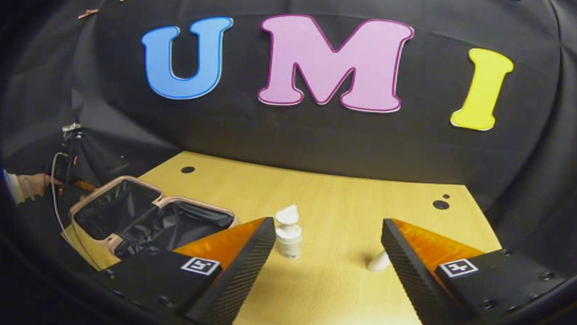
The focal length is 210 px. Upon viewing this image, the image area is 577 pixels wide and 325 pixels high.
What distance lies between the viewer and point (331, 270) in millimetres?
375

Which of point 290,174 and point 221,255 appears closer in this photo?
point 221,255

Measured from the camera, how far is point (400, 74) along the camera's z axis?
1.392ft

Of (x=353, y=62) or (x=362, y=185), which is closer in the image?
(x=353, y=62)

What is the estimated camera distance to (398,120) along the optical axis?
501 mm

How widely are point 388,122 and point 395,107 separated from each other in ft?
0.171

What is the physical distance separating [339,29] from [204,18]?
1.352ft

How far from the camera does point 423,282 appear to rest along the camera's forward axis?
62mm

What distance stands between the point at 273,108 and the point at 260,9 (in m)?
0.335

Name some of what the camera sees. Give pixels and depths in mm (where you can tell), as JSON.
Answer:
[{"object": "open suitcase", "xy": [151, 220]}, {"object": "white pump bottle", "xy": [288, 231], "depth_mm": 345}, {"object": "table", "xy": [333, 304], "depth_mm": 295}]

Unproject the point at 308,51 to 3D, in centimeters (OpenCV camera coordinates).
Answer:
(3.7, -30.8, 44.8)

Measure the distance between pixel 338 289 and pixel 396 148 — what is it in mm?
462

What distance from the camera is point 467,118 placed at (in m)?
0.425

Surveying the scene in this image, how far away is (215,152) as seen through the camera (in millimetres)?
747

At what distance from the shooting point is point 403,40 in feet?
1.205

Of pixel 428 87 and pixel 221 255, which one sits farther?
pixel 428 87

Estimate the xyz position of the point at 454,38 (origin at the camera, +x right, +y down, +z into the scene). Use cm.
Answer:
(40.5, -36.6, 30.7)

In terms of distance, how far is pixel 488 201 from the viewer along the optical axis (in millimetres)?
559
